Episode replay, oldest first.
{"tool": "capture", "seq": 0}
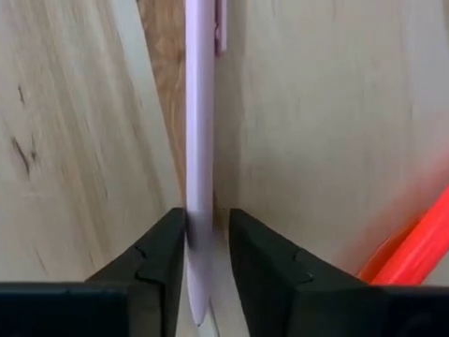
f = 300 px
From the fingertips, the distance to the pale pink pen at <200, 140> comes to 0.031 m.
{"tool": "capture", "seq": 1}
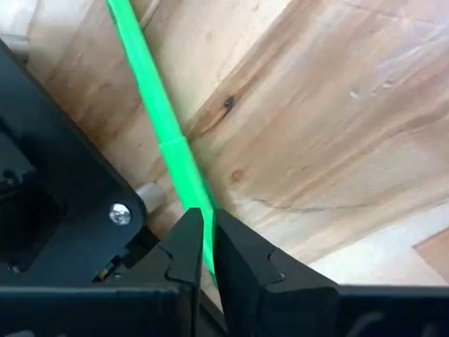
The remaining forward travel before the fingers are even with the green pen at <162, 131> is 0.023 m.
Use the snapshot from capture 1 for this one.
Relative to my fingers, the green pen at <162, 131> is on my left.
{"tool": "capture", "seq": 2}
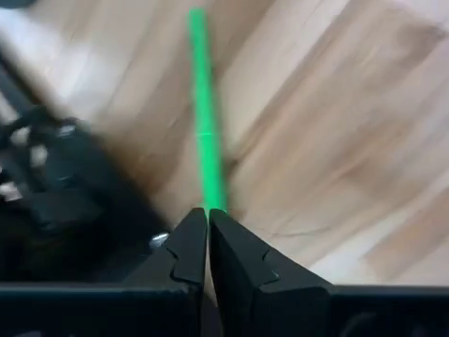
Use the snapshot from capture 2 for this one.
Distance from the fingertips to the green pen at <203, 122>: 0.092 m.
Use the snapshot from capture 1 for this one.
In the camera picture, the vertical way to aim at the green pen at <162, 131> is up.
